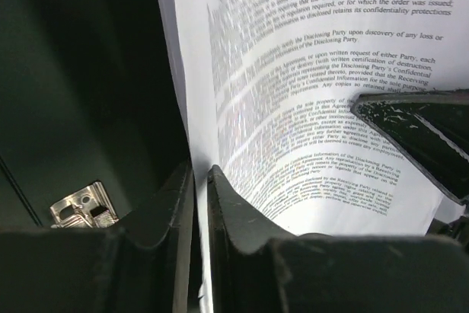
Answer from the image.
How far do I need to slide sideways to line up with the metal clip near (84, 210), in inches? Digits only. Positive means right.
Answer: -2.4
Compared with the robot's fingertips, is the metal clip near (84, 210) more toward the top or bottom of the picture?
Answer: bottom
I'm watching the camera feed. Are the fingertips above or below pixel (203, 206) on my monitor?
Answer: above
